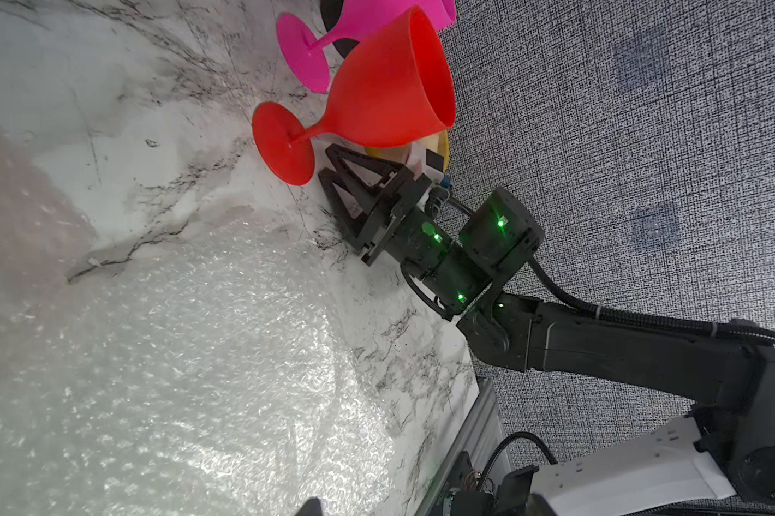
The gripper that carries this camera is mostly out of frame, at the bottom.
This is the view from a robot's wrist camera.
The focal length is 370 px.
Distance the end effector must still advance to draw level with the bubble wrap at (137, 396)? I need it in cm. Roughly is fine.
Answer:
roughly 11 cm
Left of the end effector or right of it, where's the bubble wrap at (137, 396)?
Answer:
left
